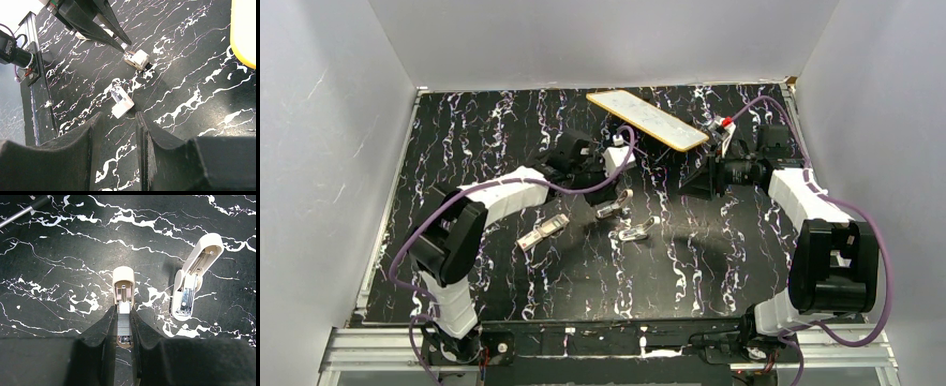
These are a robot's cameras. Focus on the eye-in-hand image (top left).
Input: what's the forward distance to the long yellow-edged flat board at (245, 32) from the fingertips along the approach axis
Answer in cm. Tell me briefly.
Output: Still 2.9 centimetres.
Input: teleop check: sideways distance from claw to the long yellow-edged flat board at (245, 32), in cm? Tell me briefly.
Output: 9.7 centimetres to the right, more or less.
